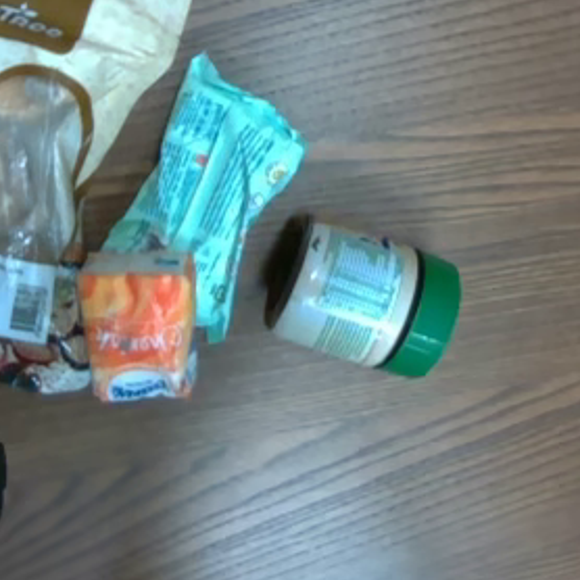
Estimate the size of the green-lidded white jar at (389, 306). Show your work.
Physical size ≈ 8.6 cm
Endpoints: (285, 273), (452, 326)
Size in pixels = √((452 − 285)² + (326 − 273)²) = 175 px
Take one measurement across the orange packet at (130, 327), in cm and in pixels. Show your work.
Physical size ≈ 5.1 cm
Endpoints: (84, 327), (192, 327)
Size in pixels = 192 − 84 = 108 px
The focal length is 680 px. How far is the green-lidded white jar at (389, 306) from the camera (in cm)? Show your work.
Distance from the camera = focal length × physical size ÷ size in pixels = 680 × 8.6 ÷ 175 = 33.4 cm
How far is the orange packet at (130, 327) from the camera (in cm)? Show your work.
Distance from the camera = focal length × physical size ÷ size in pixels = 680 × 5.1 ÷ 108 = 32.1 cm
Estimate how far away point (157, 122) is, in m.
0.36
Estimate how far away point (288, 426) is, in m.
0.39
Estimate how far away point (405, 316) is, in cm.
32.8
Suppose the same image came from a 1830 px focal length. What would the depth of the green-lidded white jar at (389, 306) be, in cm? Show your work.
Distance from the camera = focal length × physical size ÷ size in pixels = 1830 × 8.6 ÷ 175 = 89.9 cm
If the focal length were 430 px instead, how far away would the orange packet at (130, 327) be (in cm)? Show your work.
Distance from the camera = focal length × physical size ÷ size in pixels = 430 × 5.1 ÷ 108 = 20.3 cm
